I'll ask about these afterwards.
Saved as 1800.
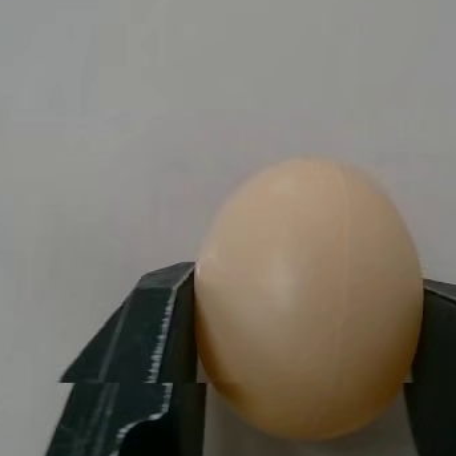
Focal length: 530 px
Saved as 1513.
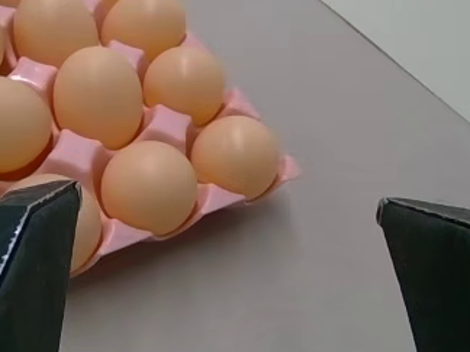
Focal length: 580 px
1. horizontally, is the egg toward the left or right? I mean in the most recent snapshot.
left
